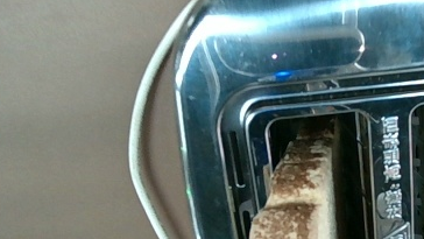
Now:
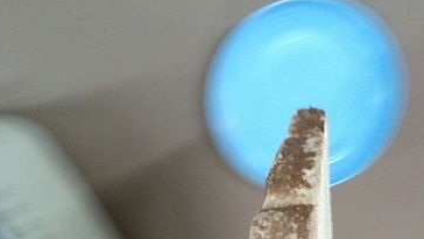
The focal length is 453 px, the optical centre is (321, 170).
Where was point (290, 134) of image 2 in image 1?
moved
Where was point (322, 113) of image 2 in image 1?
moved
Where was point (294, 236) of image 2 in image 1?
moved
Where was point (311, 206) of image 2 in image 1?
moved
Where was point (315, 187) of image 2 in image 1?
moved
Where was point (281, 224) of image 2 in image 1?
moved
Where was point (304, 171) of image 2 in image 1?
moved
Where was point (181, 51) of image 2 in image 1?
out of view
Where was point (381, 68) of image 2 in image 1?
out of view
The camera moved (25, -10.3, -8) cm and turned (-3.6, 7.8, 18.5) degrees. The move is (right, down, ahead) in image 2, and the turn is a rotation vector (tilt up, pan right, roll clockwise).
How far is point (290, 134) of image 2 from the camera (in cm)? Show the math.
Same point in image 1: it moved, so can't triangulate
Depth ~ 18.0 cm
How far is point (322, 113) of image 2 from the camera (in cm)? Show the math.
Same point in image 1: it moved, so can't triangulate
Depth ~ 19.0 cm
